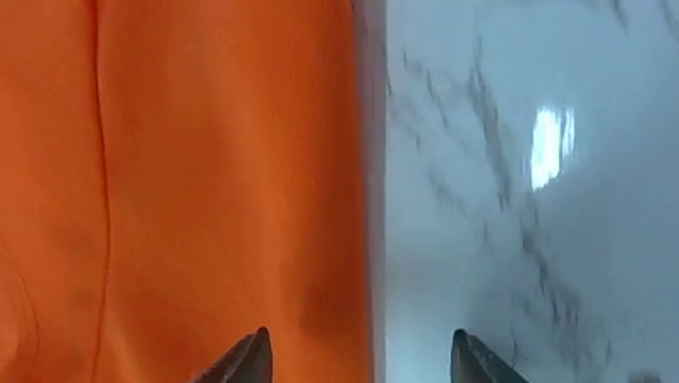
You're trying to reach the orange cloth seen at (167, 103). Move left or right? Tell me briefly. Measured against the claw, the orange cloth seen at (167, 103) lies left.
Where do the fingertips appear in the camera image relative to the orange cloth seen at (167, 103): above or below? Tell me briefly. The fingertips appear below the orange cloth seen at (167, 103) in the camera image.
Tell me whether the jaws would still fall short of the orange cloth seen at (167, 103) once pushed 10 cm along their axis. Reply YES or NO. NO.
